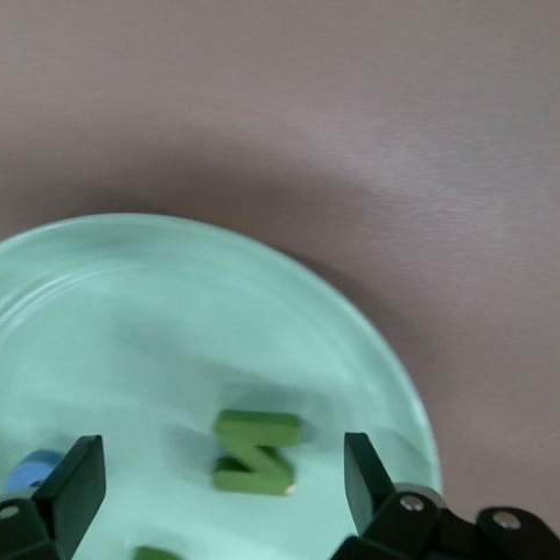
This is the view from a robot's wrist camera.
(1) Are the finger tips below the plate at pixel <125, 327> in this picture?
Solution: yes
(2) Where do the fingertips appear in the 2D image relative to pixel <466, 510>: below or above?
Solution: above
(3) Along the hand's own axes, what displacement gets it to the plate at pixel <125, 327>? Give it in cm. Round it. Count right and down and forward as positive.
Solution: -4, -4, 1
